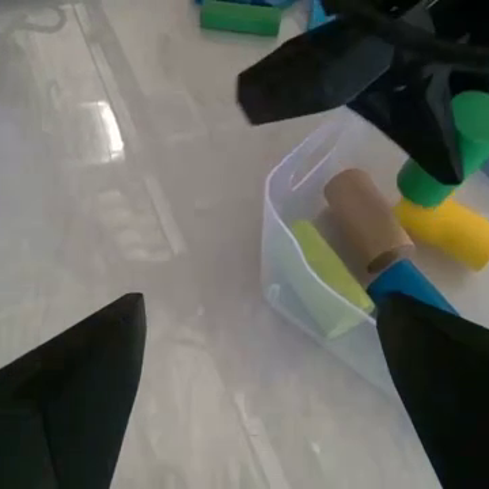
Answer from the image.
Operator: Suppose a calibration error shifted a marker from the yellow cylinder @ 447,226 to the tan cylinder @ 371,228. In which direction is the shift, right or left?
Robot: Left.
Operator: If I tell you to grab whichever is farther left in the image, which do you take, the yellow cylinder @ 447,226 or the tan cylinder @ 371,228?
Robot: The tan cylinder.
